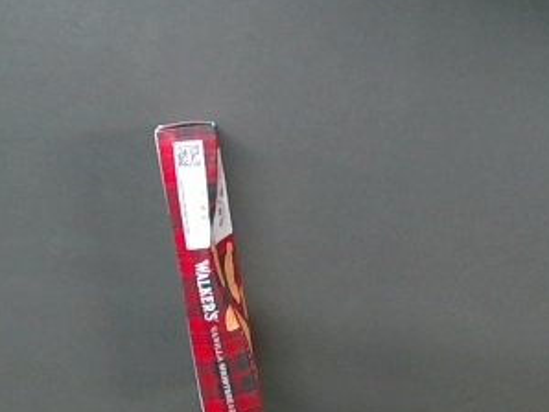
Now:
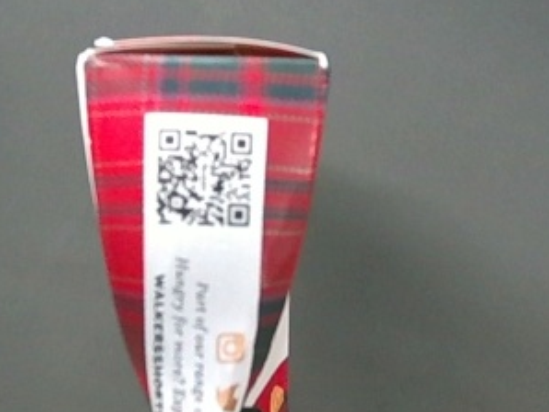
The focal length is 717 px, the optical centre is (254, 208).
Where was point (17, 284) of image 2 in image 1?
[30, 282]
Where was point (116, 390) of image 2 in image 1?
[117, 349]
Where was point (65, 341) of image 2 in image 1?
[73, 318]
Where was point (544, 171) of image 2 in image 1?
[391, 130]
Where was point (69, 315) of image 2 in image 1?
[72, 298]
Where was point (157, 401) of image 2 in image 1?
moved
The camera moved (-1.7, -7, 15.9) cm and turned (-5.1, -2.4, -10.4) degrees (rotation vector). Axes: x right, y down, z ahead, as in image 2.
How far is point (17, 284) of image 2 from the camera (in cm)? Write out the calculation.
Match in image 1: (30, 282)
Lens distortion: small
Corrected for the turn = (30, 282) rotated by (5.1, 2.4, 10.4) degrees = (59, 179)
Parallax in y = 179 - 284 = -105 px
Pixels from centre = 179 - 208 = -29 px
Depth = (focal length · move down - pixels from centre · move ahead) / parallax = (717 · (-7) - (-29) · 15.9) / (-105) = (-5019 - (-461.1)) / (-105) = -4557.9 / (-105) = 43.4 cm
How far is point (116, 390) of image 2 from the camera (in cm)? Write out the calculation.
Match in image 1: (117, 349)
Lens distortion: small
Corrected for the turn = (117, 349) rotated by (5.1, 2.4, 10.4) degrees = (132, 260)
Parallax in y = 260 - 390 = -130 px
Pixels from centre = 260 - 208 = 52 px
Depth = (focal length · move down - pixels from centre · move ahead) / parallax = (717 · (-7) - 52 · 15.9) / (-130) = (-5019 - 826.8) / (-130) = -5845.8 / (-130) = 45.0 cm
